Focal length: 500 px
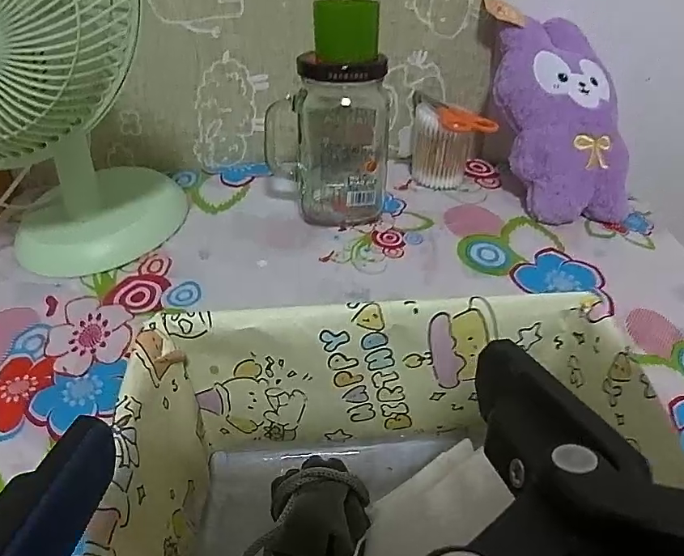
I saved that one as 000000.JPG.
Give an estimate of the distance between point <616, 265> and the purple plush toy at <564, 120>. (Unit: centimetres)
14 cm

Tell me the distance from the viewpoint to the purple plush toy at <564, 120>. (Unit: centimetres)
41 cm

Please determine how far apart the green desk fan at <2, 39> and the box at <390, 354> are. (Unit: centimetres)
27 cm

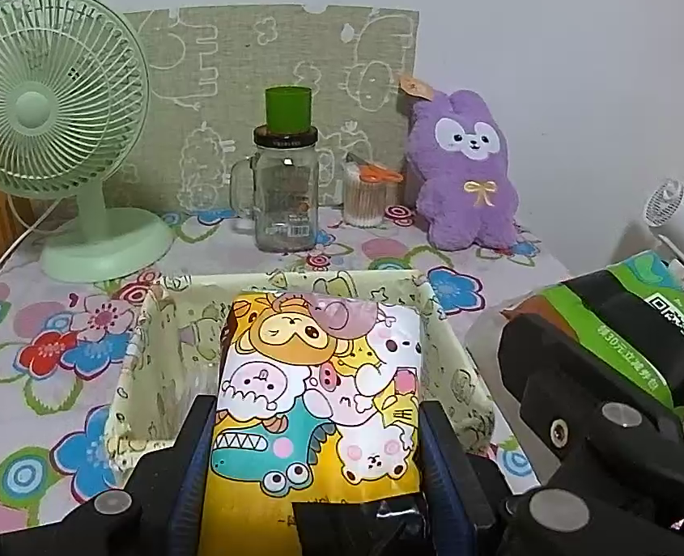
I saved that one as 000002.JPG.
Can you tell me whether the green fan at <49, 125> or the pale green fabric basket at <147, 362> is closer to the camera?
The pale green fabric basket

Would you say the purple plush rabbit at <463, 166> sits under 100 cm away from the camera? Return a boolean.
True

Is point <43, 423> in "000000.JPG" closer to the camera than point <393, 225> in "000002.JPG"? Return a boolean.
True

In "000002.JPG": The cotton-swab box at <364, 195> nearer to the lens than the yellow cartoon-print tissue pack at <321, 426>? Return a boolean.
False

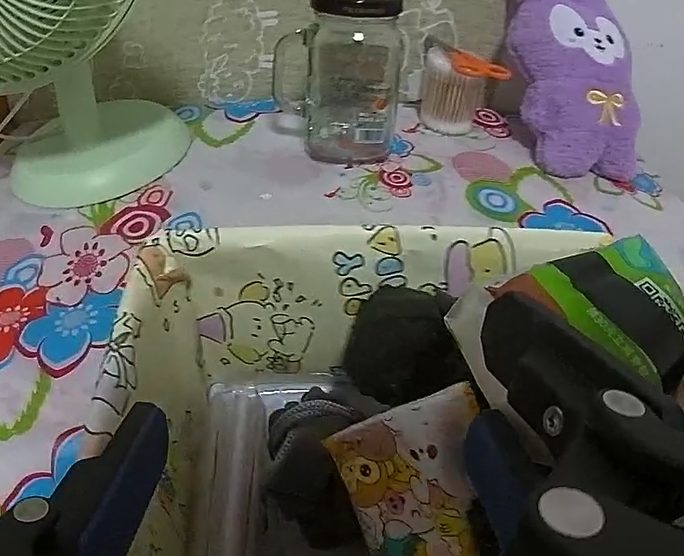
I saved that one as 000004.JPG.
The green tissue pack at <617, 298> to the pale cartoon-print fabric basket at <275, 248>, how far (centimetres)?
12 cm

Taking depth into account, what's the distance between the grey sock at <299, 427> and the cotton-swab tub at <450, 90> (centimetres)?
37 cm

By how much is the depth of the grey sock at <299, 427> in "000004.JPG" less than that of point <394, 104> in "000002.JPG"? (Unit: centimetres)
48 cm

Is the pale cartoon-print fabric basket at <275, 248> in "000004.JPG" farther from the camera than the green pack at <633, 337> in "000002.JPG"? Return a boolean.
True

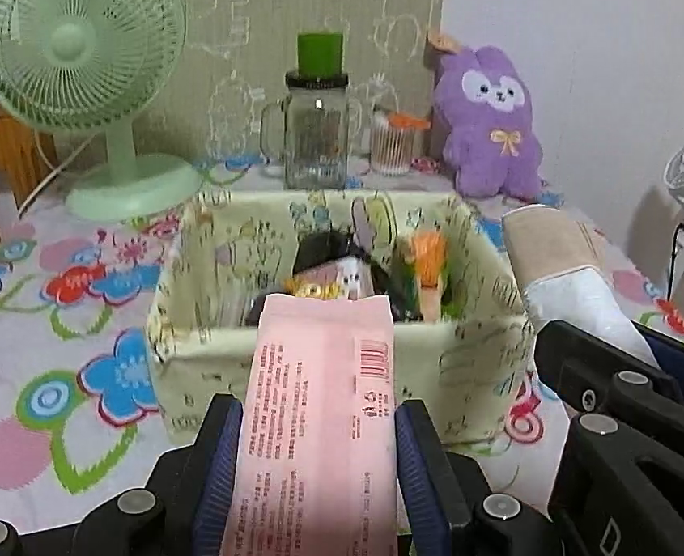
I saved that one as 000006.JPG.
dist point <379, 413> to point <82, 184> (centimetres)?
56 cm

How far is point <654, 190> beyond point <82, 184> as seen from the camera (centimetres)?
26 cm

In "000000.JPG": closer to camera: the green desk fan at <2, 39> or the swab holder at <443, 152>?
The green desk fan

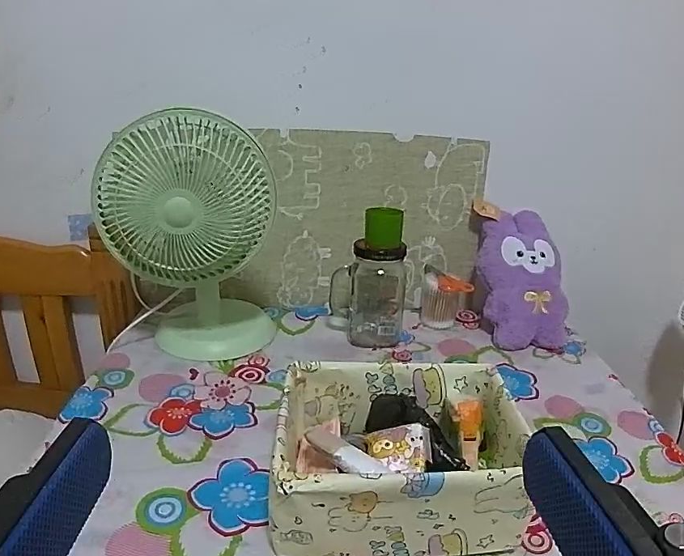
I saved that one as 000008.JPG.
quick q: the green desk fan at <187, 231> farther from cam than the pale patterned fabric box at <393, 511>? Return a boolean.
True

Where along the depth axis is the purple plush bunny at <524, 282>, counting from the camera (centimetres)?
69 cm

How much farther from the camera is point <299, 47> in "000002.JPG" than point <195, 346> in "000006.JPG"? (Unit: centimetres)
38 cm

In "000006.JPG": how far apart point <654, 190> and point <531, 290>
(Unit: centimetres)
87 cm

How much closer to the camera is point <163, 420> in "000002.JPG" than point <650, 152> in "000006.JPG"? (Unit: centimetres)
48 cm

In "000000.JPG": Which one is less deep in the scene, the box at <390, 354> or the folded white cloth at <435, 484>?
The folded white cloth

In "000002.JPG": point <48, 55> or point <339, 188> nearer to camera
Point <48, 55>

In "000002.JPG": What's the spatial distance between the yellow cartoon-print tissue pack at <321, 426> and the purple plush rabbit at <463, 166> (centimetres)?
53 cm

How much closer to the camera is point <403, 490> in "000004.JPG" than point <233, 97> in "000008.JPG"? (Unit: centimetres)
56 cm

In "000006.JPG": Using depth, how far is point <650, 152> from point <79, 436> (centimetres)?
94 cm

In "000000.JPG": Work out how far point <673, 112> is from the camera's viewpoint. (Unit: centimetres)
54 cm

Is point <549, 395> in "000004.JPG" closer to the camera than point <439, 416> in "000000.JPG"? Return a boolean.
True

